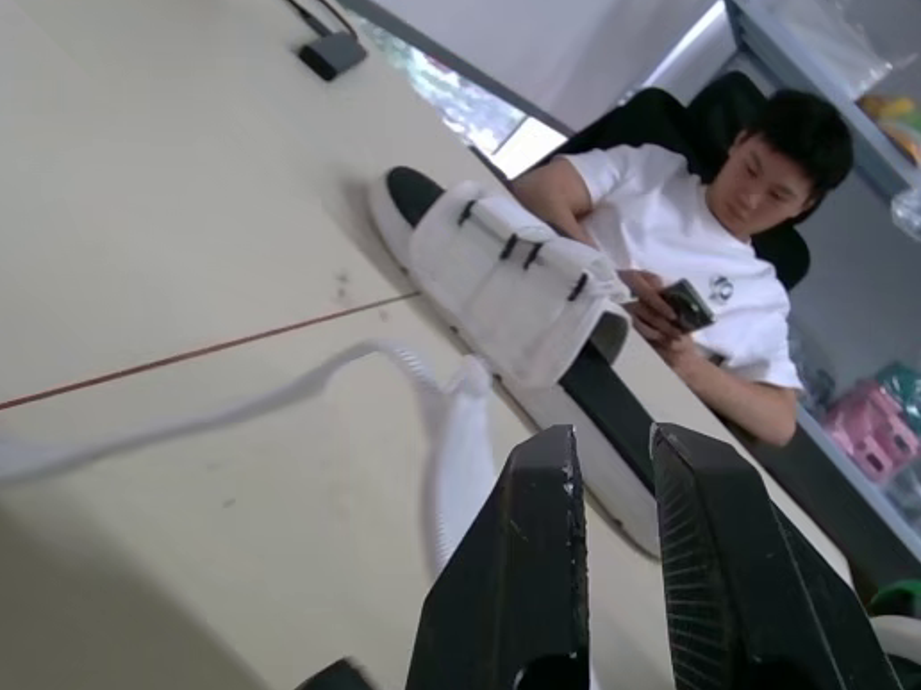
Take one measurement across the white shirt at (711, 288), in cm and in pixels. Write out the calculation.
True size ≈ 53.3 cm
Edges: (599, 152), (793, 387)
Apparent size = √((793 − 599)² + (387 − 152)²) = 305 px
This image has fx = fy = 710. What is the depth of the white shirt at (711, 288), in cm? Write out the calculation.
Depth = focal length × true size / apparent size = 710 × 53.3 / 305 = 124.1 cm
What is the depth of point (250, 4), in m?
0.469
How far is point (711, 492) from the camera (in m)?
0.074
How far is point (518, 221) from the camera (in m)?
0.349
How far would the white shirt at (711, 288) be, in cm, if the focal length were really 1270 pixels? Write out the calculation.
Depth = focal length × true size / apparent size = 1270 × 53.3 / 305 = 221.9 cm
